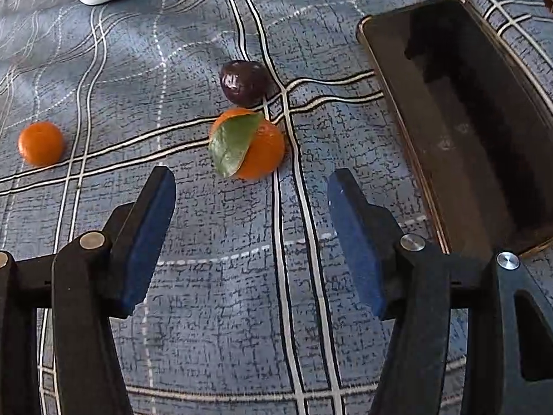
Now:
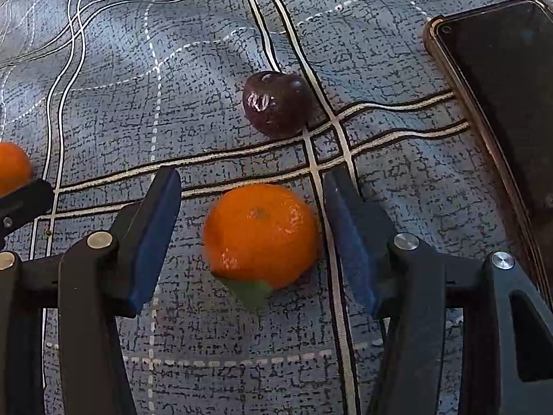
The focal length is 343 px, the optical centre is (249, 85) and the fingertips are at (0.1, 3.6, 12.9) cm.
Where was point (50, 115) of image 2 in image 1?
[79, 102]
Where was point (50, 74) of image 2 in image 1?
[79, 72]
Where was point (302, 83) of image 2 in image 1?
[261, 67]
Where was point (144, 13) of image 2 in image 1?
[153, 22]
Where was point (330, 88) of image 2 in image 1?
[280, 70]
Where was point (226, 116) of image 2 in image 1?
[211, 95]
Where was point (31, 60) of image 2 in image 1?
[60, 62]
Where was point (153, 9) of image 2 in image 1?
[160, 19]
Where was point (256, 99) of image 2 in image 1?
[228, 79]
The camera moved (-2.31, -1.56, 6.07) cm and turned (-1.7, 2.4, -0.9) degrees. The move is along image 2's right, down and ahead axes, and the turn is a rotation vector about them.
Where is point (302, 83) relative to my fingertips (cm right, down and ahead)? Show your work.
Match in image 1: (261, 67)
Lens distortion: small
Corrected for the turn = (261, 67) rotated by (1.7, -2.4, 0.9) degrees = (247, 57)
Shift in x = 247 − 302 = -55 px
Pixels from centre = 247 − 249 = -2 px
Depth = (focal length × move right − pixels from centre × move ahead) / shift = (343 × (-2.31) − (-2) × 6.07) / (-55) = (-792.33 − (-12.14)) / (-55) = -780.19 / (-55) = 14.2 cm
Right of the camera = (x − centre x) × depth / focal length = (302 − 249) × 14.2 / 343 = 2.2 cm
Down from the camera = (y − centre y) × depth / focal length = (83 − 85) × 14.2 / 343 = -0.1 cm
From the fingertips = (right, down, depth) − fingertips = (2.2, -0.1, 14.2) − (0.1, 3.6, 12.9) = (2.1, -3.7, 1.3) cm
Between the fingers? no
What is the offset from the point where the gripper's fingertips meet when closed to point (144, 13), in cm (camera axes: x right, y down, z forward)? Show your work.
Match in image 1: (153, 22)
Lens distortion: small
Corrected for the turn = (153, 22) rotated by (1.7, -2.4, 0.9) degrees = (138, 9)
Shift in x = 138 − 144 = -6 px, too small to triangulate
Depth by eye ≈ 21.8 cm
Right of the camera ≈ -7.1 cm
Down from the camera ≈ -4.8 cm
From the fingertips = (right, down, depth) − fingertips = (-7.1, -4.8, 21.8) − (0.1, 3.6, 12.9) = (-7.2, -8.4, 8.9) cm
Between the fingers? no
